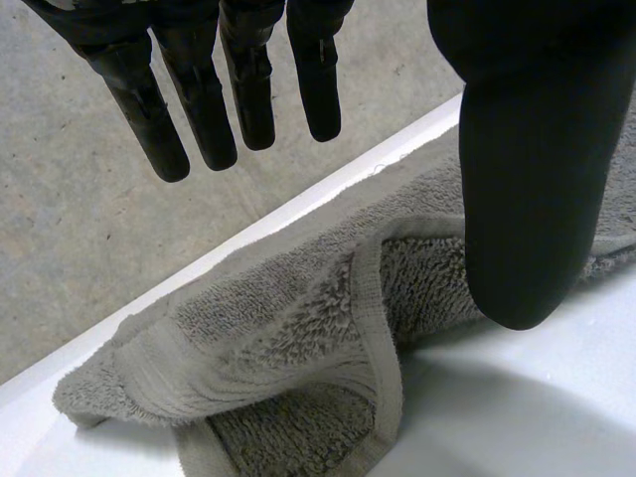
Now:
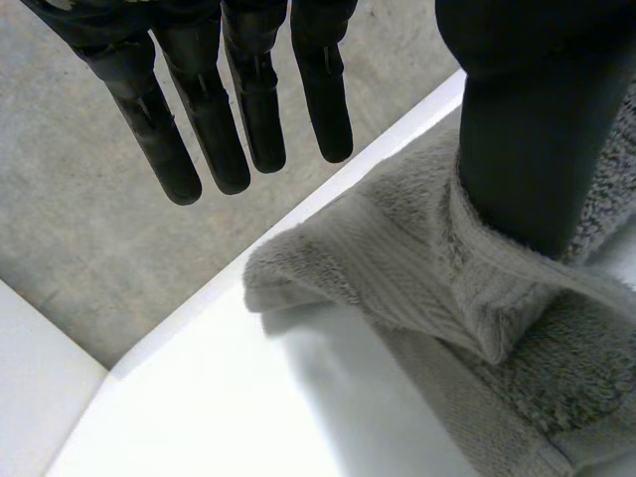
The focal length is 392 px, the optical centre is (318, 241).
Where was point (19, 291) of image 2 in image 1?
out of view
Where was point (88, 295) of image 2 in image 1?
out of view
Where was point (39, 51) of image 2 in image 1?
out of view
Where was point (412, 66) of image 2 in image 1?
[293, 164]
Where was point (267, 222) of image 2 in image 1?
[131, 293]
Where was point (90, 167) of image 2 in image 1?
out of view
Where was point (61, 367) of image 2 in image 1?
out of view
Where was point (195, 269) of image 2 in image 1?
[34, 340]
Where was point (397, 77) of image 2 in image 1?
[278, 171]
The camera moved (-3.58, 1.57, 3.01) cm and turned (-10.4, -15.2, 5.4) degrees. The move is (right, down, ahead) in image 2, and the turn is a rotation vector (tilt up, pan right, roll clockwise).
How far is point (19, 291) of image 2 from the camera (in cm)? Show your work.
In image 1: out of view, so can't triangulate
Depth ≈ 56.1 cm
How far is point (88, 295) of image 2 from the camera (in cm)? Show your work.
In image 1: out of view, so can't triangulate
Depth ≈ 58.3 cm
